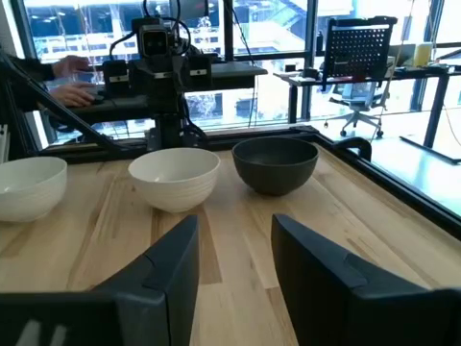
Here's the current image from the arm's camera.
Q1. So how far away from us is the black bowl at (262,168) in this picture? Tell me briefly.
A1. Measured from the camera, the black bowl at (262,168) is 50.1 centimeters away.

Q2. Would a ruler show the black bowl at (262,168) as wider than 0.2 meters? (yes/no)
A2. no

